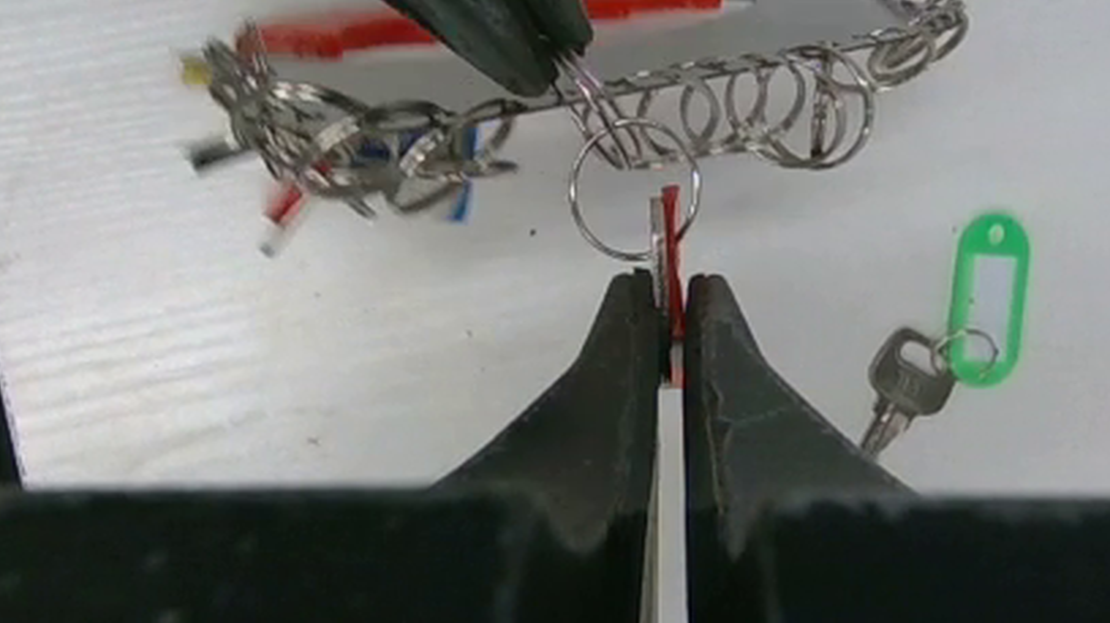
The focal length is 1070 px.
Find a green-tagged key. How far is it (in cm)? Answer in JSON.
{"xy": [991, 281], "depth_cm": 29.6}
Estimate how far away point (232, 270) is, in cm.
24.9
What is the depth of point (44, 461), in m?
0.243
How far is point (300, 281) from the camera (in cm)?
25.3
